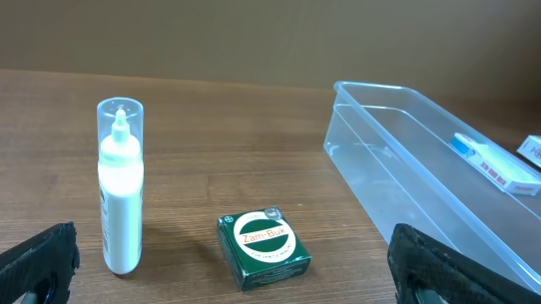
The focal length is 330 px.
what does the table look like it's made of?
it looks like it's made of wood.

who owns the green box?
can't tell from the photo

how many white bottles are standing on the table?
there is one white bottle.

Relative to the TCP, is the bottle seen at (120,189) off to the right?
No.

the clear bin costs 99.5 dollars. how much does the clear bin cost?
99.5 dollars

